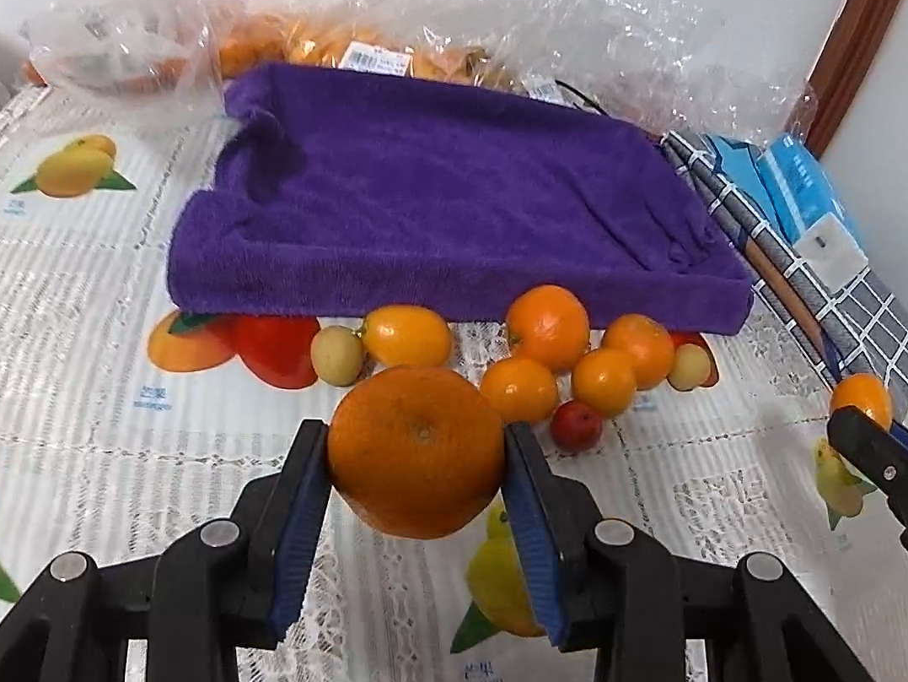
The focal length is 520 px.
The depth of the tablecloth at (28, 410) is 17.7 cm.
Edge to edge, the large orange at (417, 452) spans 3.7 cm.
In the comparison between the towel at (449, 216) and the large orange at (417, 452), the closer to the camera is the large orange.
